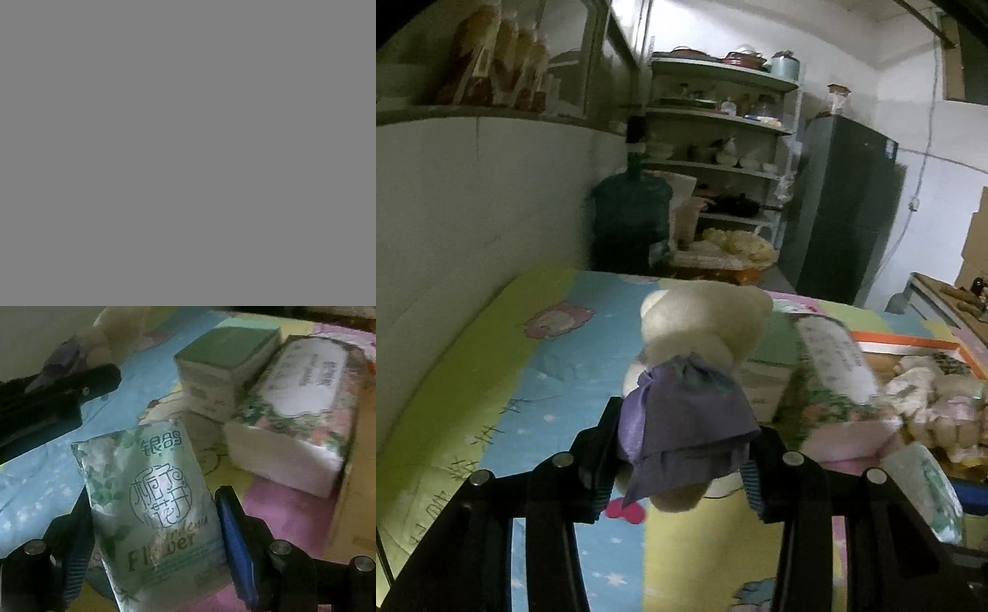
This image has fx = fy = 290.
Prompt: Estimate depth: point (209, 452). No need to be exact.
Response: approximately 25 cm

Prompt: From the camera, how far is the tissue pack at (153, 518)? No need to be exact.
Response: approximately 9 cm

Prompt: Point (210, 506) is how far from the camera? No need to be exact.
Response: approximately 10 cm

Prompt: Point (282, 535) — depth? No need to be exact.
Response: approximately 19 cm

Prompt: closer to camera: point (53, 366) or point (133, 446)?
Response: point (133, 446)

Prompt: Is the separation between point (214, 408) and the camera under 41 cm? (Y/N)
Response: Y

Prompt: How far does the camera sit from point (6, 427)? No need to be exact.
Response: approximately 10 cm

